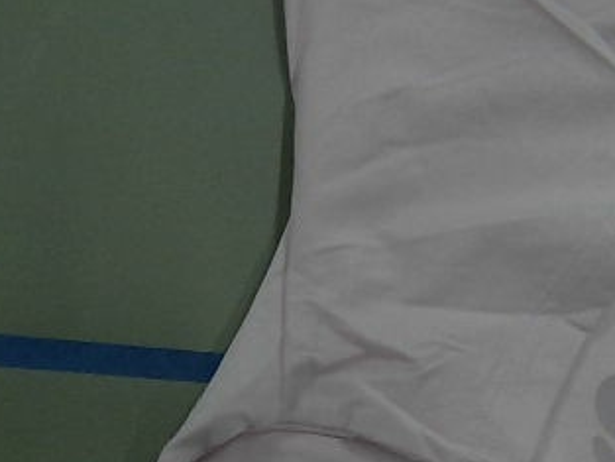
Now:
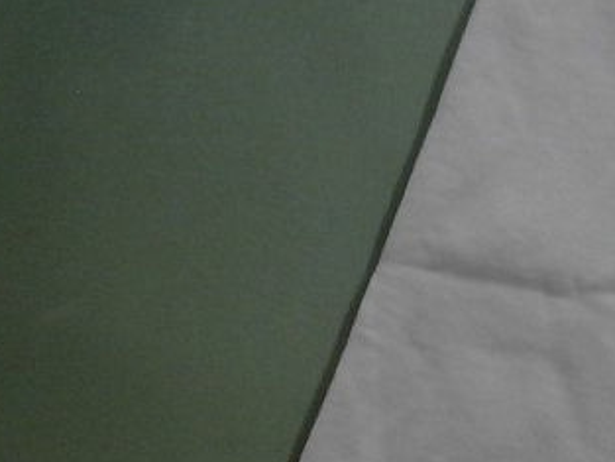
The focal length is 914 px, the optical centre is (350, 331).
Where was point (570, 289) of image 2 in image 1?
out of view
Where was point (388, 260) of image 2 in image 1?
out of view
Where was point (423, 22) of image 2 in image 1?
out of view
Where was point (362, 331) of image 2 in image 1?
out of view
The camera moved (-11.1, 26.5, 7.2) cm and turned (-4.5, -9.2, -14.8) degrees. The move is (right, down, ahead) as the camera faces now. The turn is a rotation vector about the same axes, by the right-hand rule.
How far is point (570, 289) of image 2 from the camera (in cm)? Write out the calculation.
Match in image 1: out of view, so can't triangulate
Estimated depth ≈ 18.6 cm
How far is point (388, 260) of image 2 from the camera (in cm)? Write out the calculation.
Match in image 1: out of view, so can't triangulate
Estimated depth ≈ 18.4 cm
